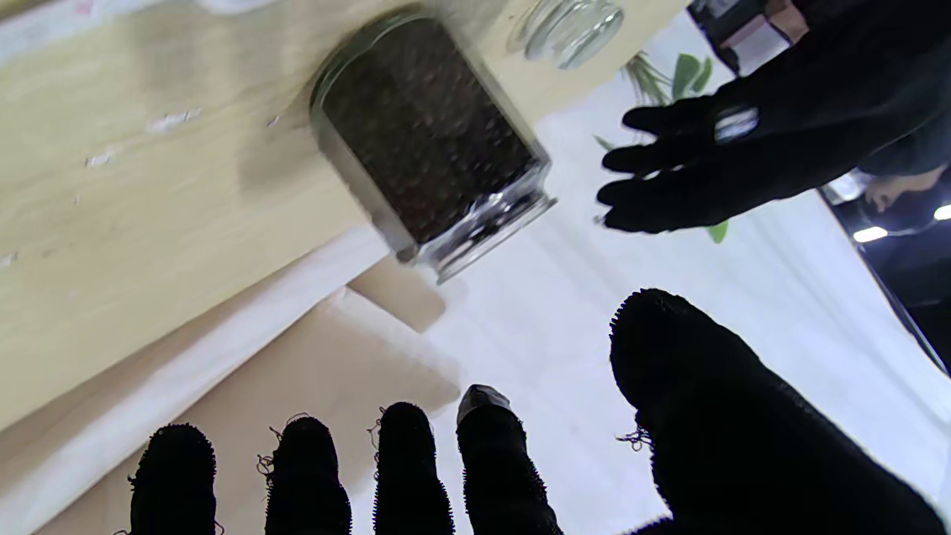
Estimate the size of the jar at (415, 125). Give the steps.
True size ≈ 14.2 cm
Endpoints: (353, 36), (498, 243)
Size in pixels = sqrt((498 - 353)^2 + (243 - 36)^2) = 253 px
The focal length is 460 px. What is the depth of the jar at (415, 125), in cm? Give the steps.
Distance = focal length * true size / size in pixels = 460 * 14.2 / 253 = 25.8 cm
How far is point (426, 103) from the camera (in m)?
0.255
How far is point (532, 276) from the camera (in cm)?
71.6
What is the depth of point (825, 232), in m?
1.015
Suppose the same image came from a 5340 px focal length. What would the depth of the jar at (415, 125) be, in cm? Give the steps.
Distance = focal length * true size / size in pixels = 5340 * 14.2 / 253 = 299.7 cm
